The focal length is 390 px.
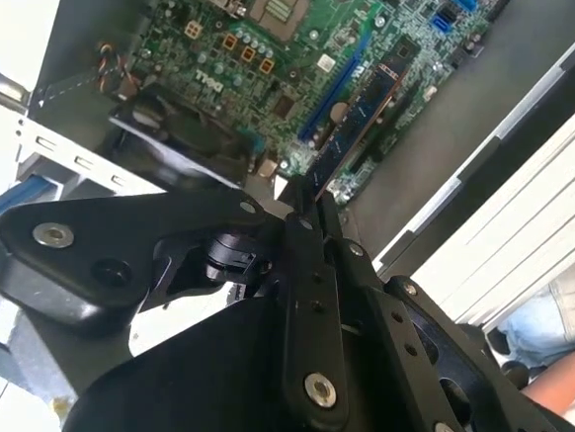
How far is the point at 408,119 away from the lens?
0.369 metres

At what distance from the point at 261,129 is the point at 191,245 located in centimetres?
29.6

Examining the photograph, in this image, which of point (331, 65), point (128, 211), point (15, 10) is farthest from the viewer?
point (331, 65)

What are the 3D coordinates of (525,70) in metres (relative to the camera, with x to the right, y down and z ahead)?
(0.163, -0.100, 0.261)

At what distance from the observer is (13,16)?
202 mm

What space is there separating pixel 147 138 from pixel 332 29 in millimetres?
192

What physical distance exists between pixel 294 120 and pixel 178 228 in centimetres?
29.9

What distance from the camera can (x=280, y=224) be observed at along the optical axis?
12.3 centimetres

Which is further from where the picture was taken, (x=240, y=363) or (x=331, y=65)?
(x=331, y=65)

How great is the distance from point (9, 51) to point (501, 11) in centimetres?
35.6

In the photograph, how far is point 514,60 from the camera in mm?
278

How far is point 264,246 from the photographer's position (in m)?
0.111

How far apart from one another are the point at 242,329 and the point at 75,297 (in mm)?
31

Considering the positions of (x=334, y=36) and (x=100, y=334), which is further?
(x=334, y=36)

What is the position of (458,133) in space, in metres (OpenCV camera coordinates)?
(0.133, -0.064, 0.298)

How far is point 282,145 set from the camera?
0.386 metres

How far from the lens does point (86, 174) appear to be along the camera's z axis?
23.1 centimetres

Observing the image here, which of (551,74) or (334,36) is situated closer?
(551,74)

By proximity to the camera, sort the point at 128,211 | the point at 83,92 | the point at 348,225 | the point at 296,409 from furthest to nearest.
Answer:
the point at 348,225 > the point at 83,92 > the point at 128,211 > the point at 296,409

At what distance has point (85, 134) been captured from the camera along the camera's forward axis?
9.31 inches

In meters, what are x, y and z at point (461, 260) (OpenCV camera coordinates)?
(0.212, 0.054, 0.471)

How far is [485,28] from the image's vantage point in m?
0.327

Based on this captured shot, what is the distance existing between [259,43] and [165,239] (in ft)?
0.969
